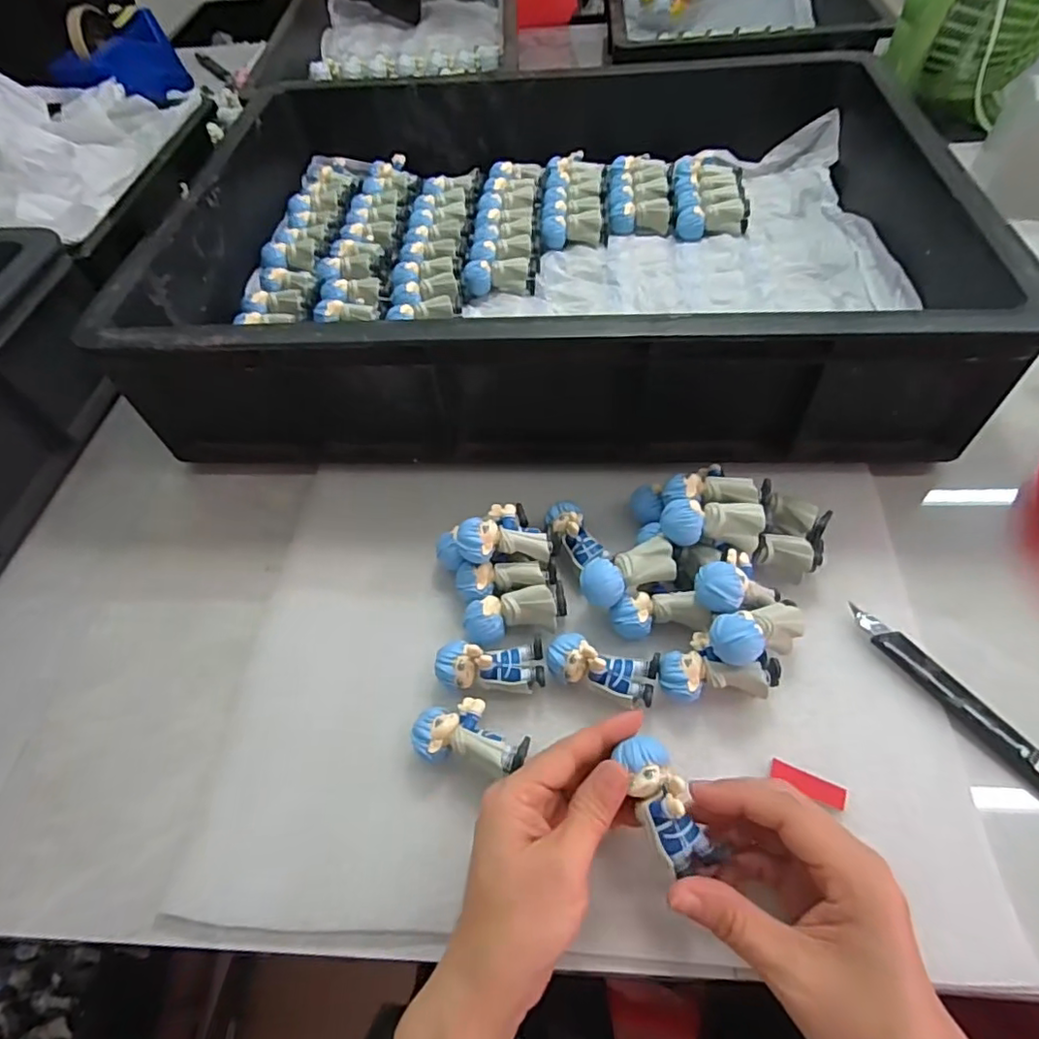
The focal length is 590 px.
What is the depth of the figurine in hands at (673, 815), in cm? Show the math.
Edges: (630, 737), (700, 874)
Actual size ≈ 7.0 cm
Size in the image = √((700 − 630)² + (874 − 737)²) = 154 px
Distance = focal length × actual size ÷ size in the image = 590 × 7.0 ÷ 154 = 26.8 cm
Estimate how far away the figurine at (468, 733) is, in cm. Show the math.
Edges: (413, 723), (531, 745)
Actual size ≈ 6.5 cm
Size in the image = √((531 − 413)² + (745 − 723)²) = 120 px
Distance = focal length × actual size ÷ size in the image = 590 × 6.5 ÷ 120 = 32.0 cm
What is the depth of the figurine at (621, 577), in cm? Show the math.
Edges: (581, 593), (674, 553)
Actual size ≈ 6.0 cm
Size in the image = √((674 − 581)² + (593 − 553)²) = 101 px
Distance = focal length × actual size ÷ size in the image = 590 × 6.0 ÷ 101 = 35.0 cm
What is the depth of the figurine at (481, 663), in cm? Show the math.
Edges: (433, 668), (545, 664)
Actual size ≈ 6.5 cm
Size in the image = √((545 − 433)² + (668 − 664)²) = 112 px
Distance = focal length × actual size ÷ size in the image = 590 × 6.5 ÷ 112 = 34.2 cm
